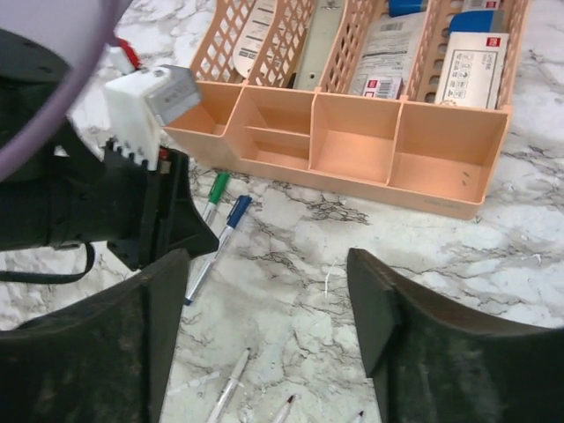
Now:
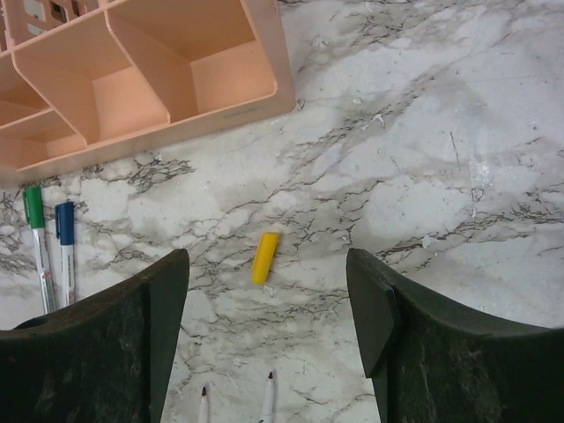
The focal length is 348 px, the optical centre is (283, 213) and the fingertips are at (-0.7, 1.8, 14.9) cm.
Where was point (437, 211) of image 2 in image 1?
out of view
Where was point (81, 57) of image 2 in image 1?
[345, 115]
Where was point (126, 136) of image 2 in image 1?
[341, 176]
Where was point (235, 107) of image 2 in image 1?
[442, 199]
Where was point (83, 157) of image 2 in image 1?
[281, 172]
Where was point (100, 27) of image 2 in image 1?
[384, 108]
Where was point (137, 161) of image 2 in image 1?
[323, 196]
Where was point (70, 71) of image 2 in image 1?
[325, 119]
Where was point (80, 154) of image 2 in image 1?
[288, 170]
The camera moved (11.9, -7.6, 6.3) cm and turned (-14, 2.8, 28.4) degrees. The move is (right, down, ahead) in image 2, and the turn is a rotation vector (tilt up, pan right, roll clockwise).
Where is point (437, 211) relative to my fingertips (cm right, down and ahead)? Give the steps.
Same point in image 1: out of view, so can't triangulate
Depth: about 23.1 cm
Right of the camera = (x - centre x) * depth / focal length = (437 - 283) * 23.1 / 348 = 10.2 cm
Down from the camera = (y - centre y) * depth / focal length = (211 - 213) * 23.1 / 348 = -0.1 cm
From the fingertips = (right, down, depth) - fingertips = (10.2, -0.1, 23.1) - (-0.7, 1.8, 14.9) = (10.9, -1.9, 8.2) cm
If I closed now, would that point be between the fingertips? no
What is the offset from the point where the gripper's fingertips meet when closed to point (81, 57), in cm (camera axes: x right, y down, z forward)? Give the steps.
Same point in image 1: (345, 115)
Lens distortion: small
With the camera's turn undone = (345, 115) rotated by (14, -2.8, -28.4) degrees = (252, 2)
Shift in x = 252 - 81 = 171 px
Pixels from centre = 252 - 283 = -31 px
Depth = (focal length * move right - pixels from centre * move ahead) / shift = (348 * 11.9 - (-31) * 6.3) / 171 = (4141.2 - (-195.3)) / 171 = 4336.5 / 171 = 25.4 cm
Right of the camera: about -15.0 cm
Down from the camera: about -11.5 cm
From the fingertips = (right, down, depth) - fingertips = (-15.0, -11.5, 25.4) - (-0.7, 1.8, 14.9) = (-14.3, -13.3, 10.5) cm
If I closed now, would that point be between the fingertips? no
